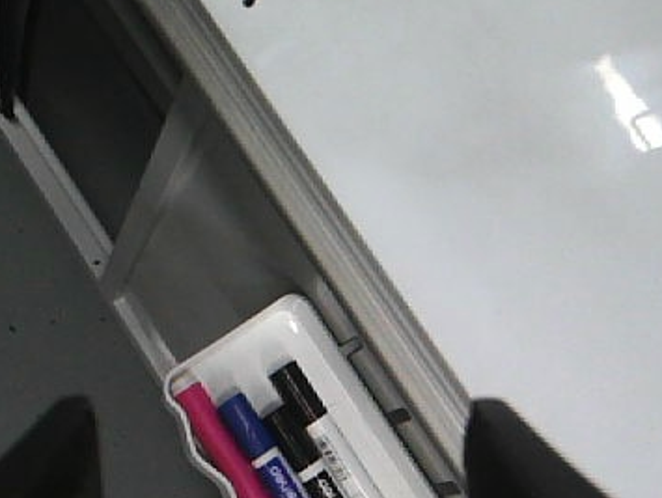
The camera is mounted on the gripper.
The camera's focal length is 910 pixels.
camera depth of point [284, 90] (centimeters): 31.7
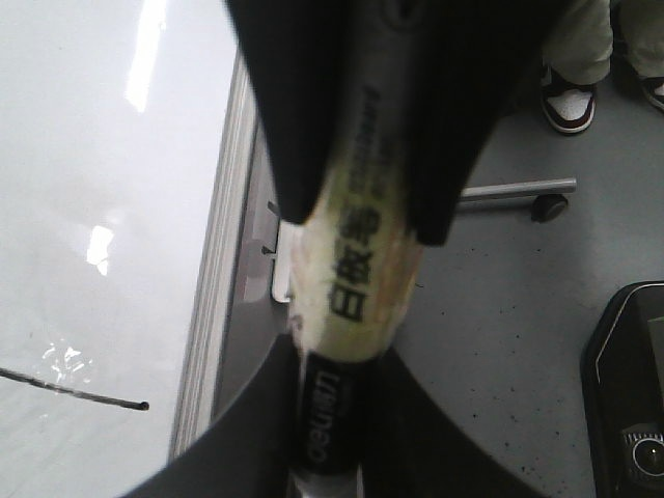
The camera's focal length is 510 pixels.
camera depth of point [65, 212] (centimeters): 25.0
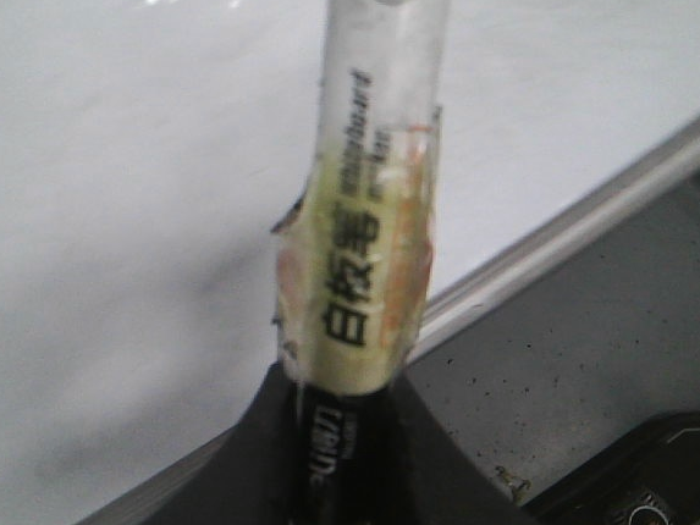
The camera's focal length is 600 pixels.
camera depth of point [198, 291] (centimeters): 18.7
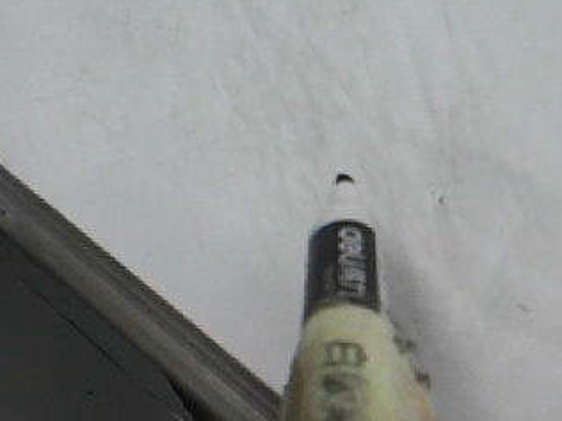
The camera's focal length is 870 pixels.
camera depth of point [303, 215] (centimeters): 24.4
